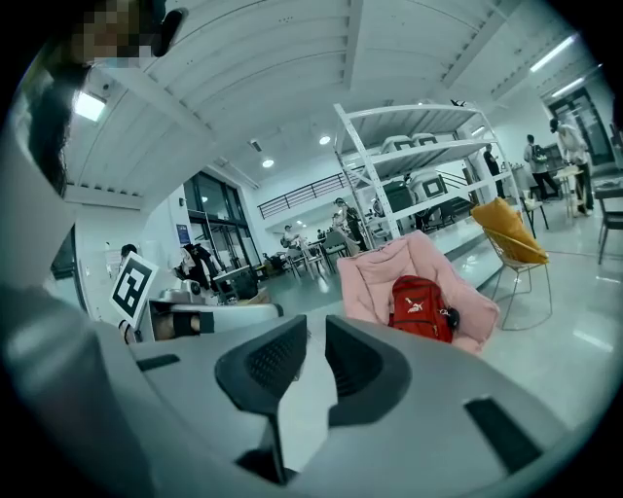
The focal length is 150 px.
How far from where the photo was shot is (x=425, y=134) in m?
1.005

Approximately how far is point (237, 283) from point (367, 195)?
600.4cm

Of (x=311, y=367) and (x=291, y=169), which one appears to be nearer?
(x=311, y=367)

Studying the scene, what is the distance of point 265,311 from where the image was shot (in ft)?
0.418

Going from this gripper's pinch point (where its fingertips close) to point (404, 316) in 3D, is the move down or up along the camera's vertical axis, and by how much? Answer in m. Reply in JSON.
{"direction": "down", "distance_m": 0.283}

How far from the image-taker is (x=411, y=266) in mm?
824

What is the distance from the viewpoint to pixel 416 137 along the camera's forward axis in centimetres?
101.8

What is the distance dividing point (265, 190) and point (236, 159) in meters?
1.830

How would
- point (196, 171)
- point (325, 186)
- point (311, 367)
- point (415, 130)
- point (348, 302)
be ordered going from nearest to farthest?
point (348, 302) → point (311, 367) → point (415, 130) → point (196, 171) → point (325, 186)

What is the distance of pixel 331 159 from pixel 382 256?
6356mm

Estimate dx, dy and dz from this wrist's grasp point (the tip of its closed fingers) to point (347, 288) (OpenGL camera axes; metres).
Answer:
(0.194, -0.195, -0.721)

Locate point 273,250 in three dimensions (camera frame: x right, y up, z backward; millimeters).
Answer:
(-1784, -197, -6147)

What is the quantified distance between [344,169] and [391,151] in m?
0.509

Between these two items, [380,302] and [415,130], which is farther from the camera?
[415,130]

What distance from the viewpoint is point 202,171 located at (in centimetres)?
403.6

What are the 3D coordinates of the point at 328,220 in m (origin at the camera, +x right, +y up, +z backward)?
(0.581, 1.086, -6.165)

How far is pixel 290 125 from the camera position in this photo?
159.84 inches

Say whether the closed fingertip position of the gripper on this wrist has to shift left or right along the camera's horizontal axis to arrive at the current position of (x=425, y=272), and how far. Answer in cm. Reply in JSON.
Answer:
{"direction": "right", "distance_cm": 64.8}

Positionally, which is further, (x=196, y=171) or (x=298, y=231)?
(x=298, y=231)

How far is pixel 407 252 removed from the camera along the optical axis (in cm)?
85.4

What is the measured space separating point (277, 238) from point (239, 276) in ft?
13.614

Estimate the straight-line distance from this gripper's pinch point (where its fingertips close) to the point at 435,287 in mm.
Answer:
803

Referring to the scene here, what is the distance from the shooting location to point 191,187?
11.771ft

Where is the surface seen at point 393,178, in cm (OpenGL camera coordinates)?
(86.7, 74.2, -142.6)

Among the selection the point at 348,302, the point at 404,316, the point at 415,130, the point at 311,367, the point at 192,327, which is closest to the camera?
the point at 192,327

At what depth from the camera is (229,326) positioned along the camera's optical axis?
110 mm

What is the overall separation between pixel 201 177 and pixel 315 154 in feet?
15.078
